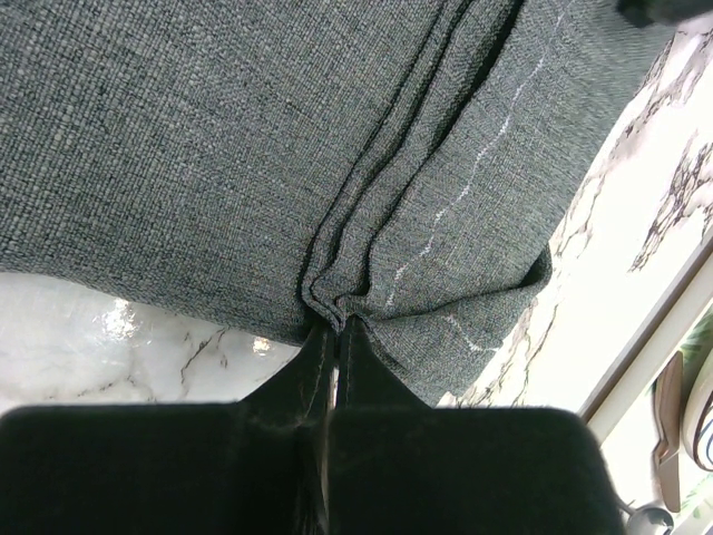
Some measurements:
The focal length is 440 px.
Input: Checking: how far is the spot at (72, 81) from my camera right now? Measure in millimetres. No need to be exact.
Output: 93 millimeters
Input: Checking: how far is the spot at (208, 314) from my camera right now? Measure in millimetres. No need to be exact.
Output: 129 millimeters
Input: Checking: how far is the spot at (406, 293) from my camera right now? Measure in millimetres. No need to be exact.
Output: 148 millimeters
